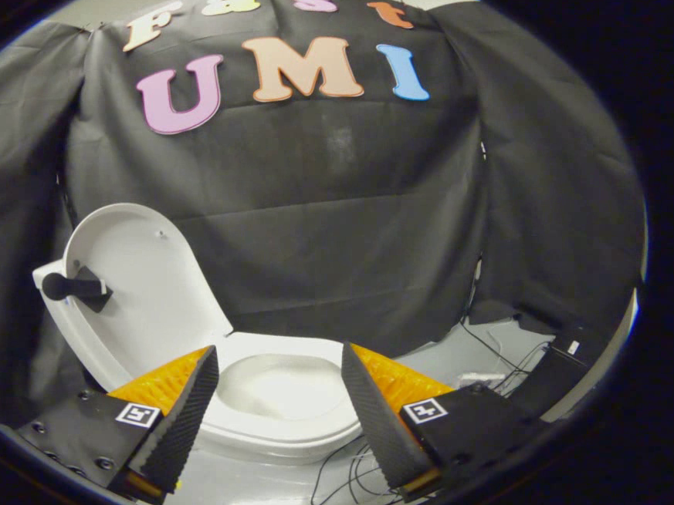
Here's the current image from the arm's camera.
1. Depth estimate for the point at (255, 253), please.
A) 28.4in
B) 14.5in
A) 28.4in
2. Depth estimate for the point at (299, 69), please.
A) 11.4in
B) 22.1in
B) 22.1in
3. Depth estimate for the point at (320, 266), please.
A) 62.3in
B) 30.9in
B) 30.9in
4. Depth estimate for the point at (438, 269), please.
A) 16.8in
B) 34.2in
B) 34.2in
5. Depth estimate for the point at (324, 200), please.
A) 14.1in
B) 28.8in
B) 28.8in
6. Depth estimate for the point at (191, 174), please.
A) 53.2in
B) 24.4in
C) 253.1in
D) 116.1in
B) 24.4in
